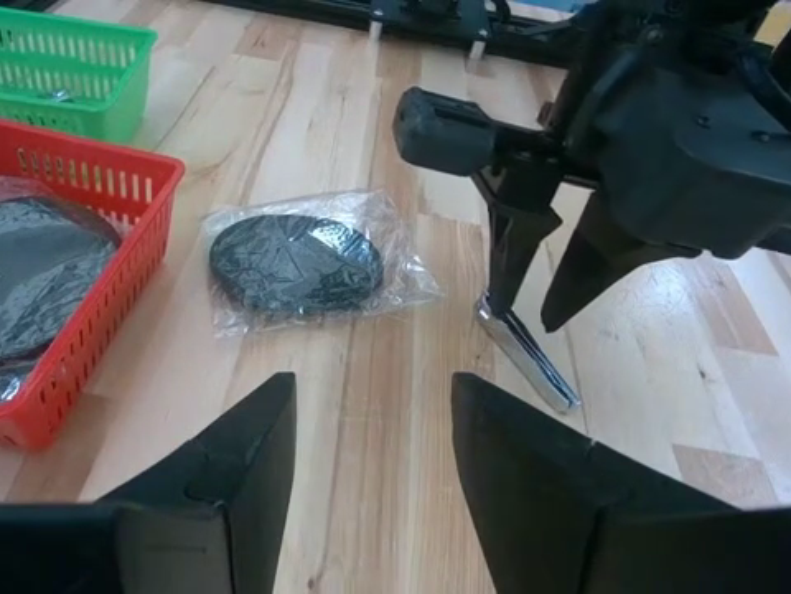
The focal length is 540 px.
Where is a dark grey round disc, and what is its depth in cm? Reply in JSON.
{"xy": [294, 264], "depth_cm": 29.8}
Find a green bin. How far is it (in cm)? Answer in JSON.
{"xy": [50, 71], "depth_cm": 38.4}
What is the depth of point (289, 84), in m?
0.461
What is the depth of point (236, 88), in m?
0.444
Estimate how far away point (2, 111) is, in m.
0.294
